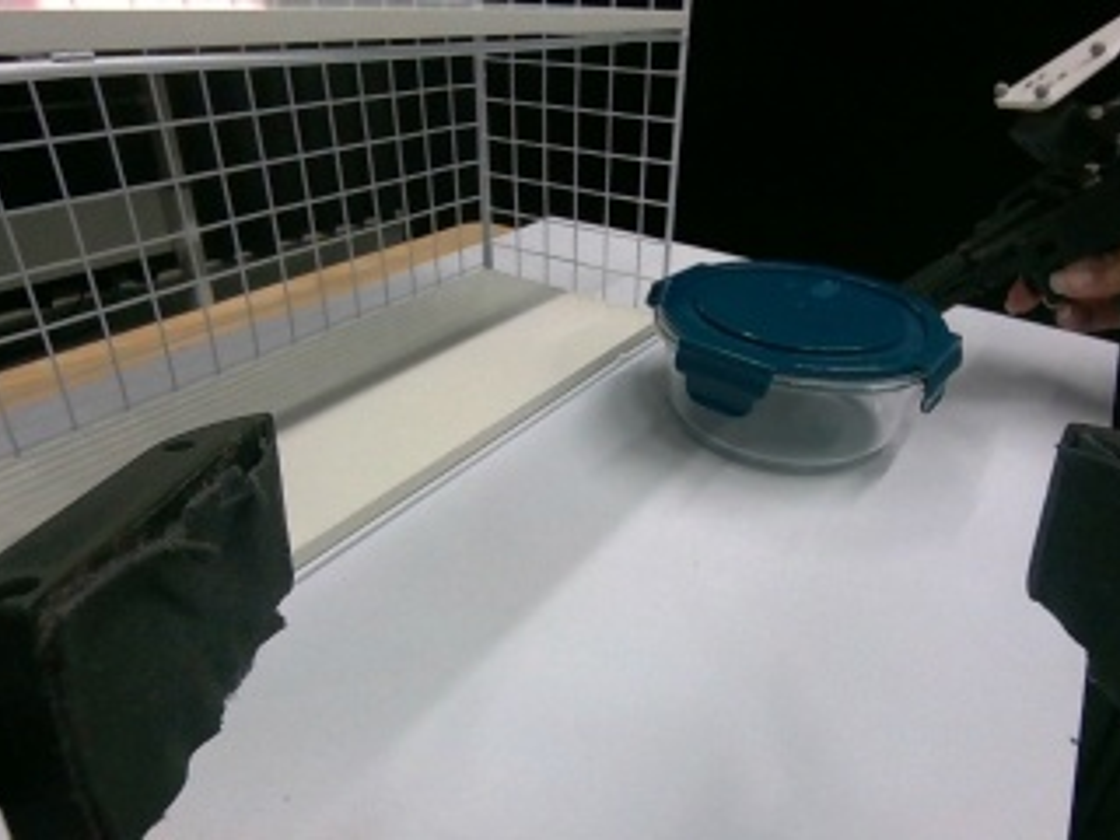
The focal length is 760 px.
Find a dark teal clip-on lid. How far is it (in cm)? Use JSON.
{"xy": [771, 323], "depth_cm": 38.1}
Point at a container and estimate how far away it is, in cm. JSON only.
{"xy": [813, 355], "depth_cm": 35.7}
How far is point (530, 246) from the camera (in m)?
0.691
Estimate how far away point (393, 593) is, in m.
0.301
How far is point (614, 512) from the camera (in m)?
0.352
